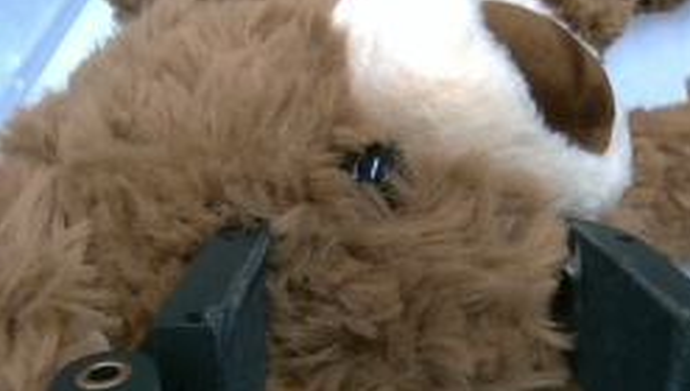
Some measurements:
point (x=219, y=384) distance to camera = 2.6 inches
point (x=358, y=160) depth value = 3.7 inches
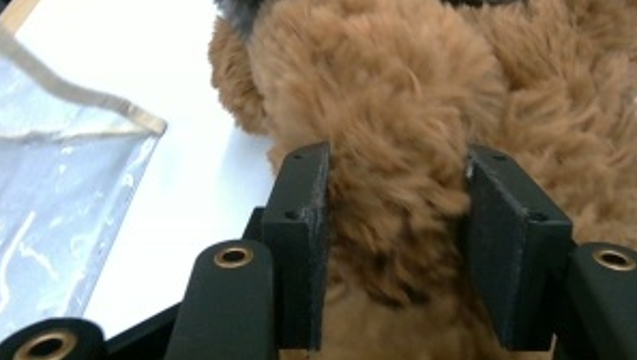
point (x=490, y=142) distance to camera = 4.2 inches
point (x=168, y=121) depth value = 12.2 inches
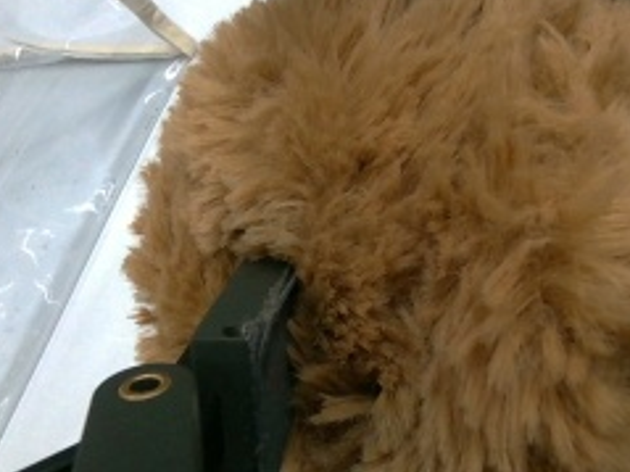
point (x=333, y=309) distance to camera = 3.2 inches
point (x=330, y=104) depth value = 3.4 inches
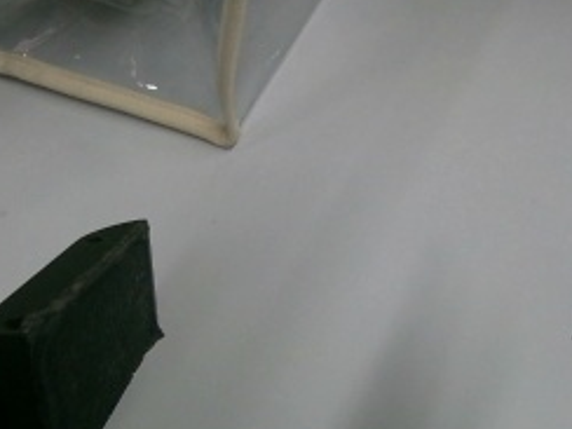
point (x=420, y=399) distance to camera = 6.6 inches
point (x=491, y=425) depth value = 6.4 inches
